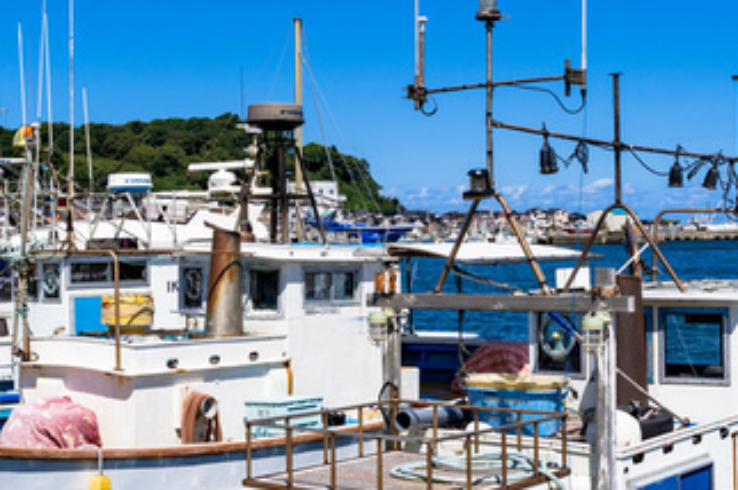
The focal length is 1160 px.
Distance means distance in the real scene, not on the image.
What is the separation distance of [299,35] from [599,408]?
57.3 ft

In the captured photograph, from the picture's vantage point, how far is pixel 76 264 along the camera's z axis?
18076 mm

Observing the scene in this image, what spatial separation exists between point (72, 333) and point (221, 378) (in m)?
3.94

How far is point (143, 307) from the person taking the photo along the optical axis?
700 inches

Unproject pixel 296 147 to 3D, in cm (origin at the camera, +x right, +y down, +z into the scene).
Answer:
(-122, -163, 1947)

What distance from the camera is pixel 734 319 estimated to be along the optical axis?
36.9ft

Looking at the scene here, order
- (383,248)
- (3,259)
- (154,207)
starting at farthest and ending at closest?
1. (154,207)
2. (3,259)
3. (383,248)

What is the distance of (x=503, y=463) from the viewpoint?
905 centimetres

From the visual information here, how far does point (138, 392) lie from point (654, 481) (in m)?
6.84

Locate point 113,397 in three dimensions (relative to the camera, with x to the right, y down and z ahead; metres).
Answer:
(-3.24, 1.93, 14.56)

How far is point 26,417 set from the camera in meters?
13.7

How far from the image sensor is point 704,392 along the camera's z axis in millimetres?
11339

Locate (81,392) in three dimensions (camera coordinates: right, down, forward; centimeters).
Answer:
(-375, 193, 1495)

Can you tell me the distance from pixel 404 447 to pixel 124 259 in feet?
29.0

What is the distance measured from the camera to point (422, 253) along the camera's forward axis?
17114 mm

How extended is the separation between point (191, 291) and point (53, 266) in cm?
260

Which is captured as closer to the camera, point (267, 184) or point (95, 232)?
point (95, 232)

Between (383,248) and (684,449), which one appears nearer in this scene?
(684,449)

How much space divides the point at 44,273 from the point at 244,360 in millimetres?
4639

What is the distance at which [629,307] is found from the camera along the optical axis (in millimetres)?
9563

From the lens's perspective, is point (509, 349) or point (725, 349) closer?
point (725, 349)

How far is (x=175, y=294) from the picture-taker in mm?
18263

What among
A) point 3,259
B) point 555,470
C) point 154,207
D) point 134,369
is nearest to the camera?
point 555,470
